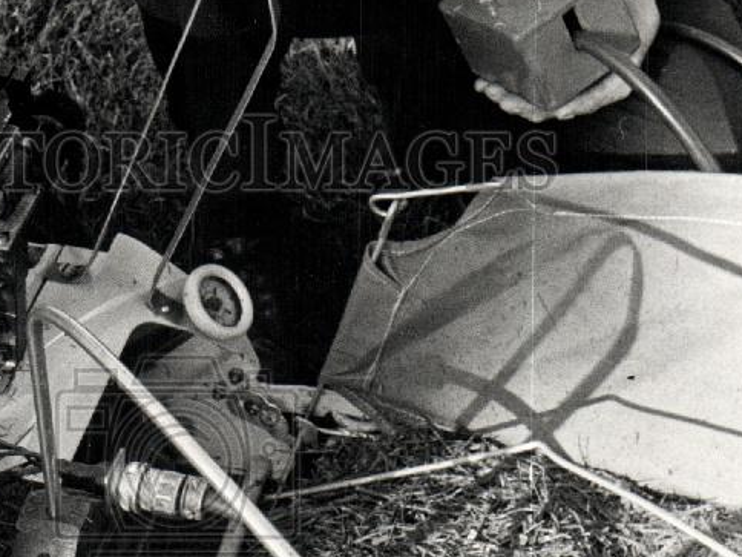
the electrical connector box range from camera (feet):
4.9
